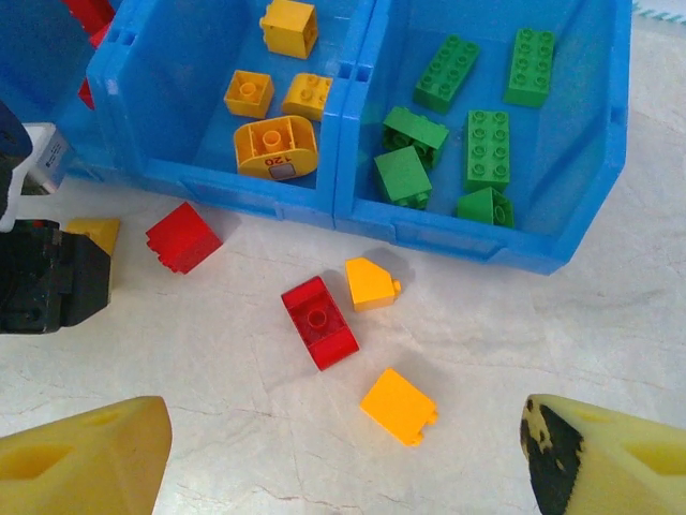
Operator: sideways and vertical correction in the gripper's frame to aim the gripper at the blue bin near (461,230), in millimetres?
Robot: 77 mm to the right and 30 mm down.
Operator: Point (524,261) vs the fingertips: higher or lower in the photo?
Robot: Higher.
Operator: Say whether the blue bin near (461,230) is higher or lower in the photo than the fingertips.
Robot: Higher.
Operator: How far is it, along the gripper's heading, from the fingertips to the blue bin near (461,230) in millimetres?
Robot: Approximately 183 mm.
